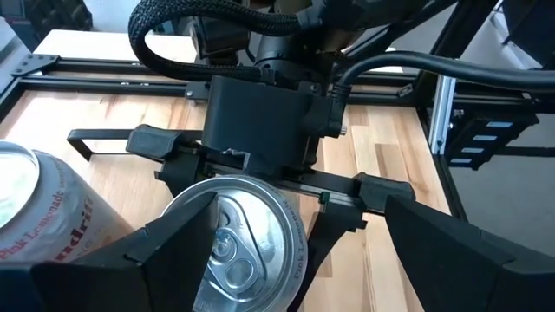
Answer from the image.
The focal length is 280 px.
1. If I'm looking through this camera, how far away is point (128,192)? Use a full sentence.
Seen from the camera, point (128,192) lies at a depth of 15.7 in.
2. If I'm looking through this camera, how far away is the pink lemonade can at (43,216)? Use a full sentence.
Seen from the camera, the pink lemonade can at (43,216) lies at a depth of 4.8 in.
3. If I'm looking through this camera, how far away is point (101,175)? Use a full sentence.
Seen from the camera, point (101,175) lies at a depth of 16.2 in.
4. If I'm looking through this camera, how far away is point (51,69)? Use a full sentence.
Seen from the camera, point (51,69) lies at a depth of 20.6 in.
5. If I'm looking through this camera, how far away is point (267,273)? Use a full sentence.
Seen from the camera, point (267,273) lies at a depth of 4.7 in.
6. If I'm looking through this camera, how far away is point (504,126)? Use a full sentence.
Seen from the camera, point (504,126) lies at a depth of 21.9 in.
